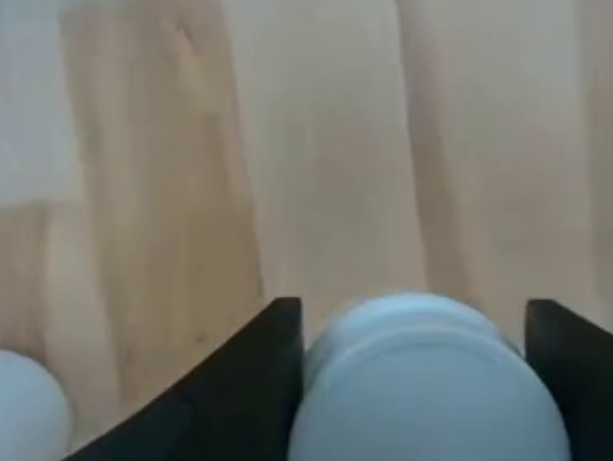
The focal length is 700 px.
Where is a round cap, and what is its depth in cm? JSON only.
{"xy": [429, 451], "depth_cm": 8.4}
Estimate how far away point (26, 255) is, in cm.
18.8
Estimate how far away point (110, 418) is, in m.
0.195
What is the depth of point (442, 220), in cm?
19.2
